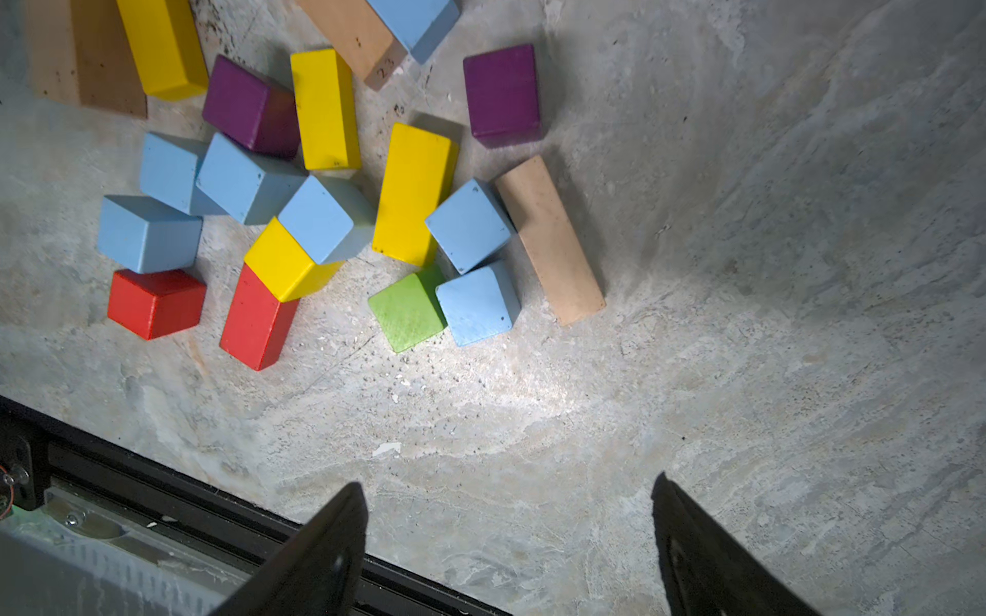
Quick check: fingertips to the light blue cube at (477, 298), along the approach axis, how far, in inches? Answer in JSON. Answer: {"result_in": 3.3}
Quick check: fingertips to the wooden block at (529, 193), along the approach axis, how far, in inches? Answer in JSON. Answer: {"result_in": 4.2}
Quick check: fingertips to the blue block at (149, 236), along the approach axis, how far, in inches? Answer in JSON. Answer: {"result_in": 4.6}
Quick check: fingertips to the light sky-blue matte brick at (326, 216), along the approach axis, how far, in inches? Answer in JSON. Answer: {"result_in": 4.0}
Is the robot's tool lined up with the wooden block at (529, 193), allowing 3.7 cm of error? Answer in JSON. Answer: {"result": false}
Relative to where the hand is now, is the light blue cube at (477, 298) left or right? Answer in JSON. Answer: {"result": "left"}
